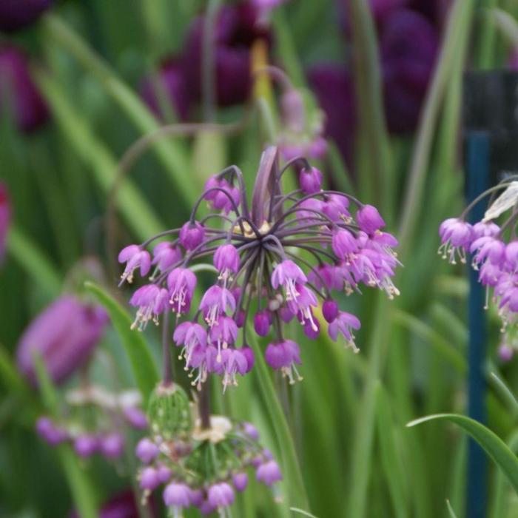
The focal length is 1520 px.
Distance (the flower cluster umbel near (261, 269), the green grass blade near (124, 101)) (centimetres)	24.4
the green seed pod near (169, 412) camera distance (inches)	13.7
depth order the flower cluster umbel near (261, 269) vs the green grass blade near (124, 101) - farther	green grass blade
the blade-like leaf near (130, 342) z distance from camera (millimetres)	382
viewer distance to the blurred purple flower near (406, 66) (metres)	0.618
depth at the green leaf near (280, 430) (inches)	13.7
